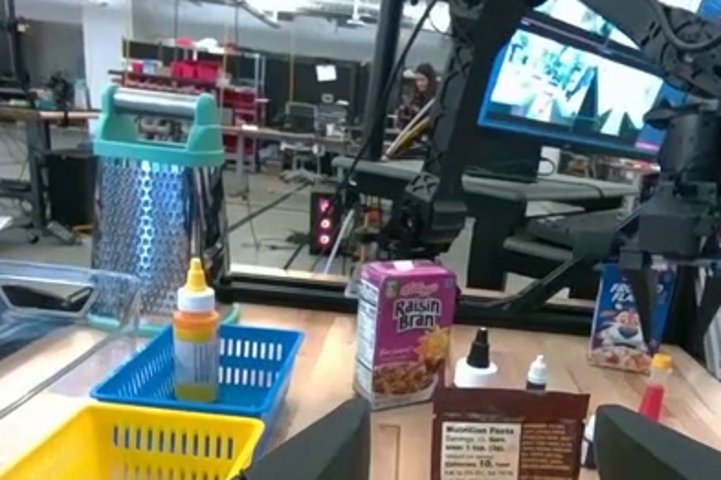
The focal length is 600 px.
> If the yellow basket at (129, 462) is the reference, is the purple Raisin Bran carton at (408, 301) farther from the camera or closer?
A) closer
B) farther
B
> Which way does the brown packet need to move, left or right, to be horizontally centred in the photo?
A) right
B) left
B
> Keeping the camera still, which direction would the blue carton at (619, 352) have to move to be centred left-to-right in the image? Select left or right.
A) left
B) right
A
